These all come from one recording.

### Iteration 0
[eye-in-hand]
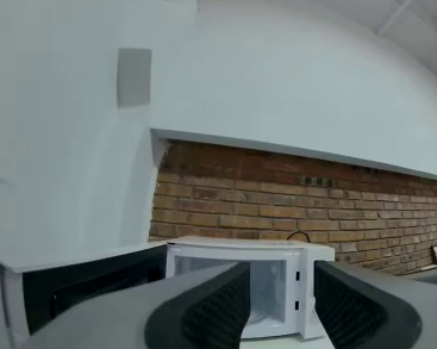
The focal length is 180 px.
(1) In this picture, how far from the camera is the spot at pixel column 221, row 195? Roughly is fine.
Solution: 84 centimetres
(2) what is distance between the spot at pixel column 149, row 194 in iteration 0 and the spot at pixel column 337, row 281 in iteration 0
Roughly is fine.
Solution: 84 centimetres

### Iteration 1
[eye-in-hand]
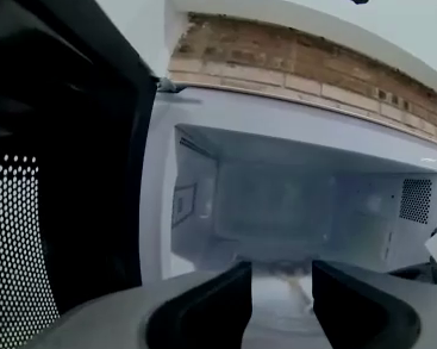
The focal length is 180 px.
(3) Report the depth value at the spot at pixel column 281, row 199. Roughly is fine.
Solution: 39 centimetres
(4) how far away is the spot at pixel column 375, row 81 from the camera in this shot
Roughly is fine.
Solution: 44 centimetres
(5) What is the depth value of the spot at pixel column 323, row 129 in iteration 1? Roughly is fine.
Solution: 12 centimetres
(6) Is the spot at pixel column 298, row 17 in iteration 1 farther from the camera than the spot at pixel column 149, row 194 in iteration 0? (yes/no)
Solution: No
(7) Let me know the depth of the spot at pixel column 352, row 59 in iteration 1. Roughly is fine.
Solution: 45 centimetres
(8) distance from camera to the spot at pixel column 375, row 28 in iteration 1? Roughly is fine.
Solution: 29 centimetres
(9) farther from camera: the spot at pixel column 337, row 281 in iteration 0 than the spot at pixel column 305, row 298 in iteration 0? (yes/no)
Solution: No
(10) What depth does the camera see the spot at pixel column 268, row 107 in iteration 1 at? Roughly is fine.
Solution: 13 centimetres
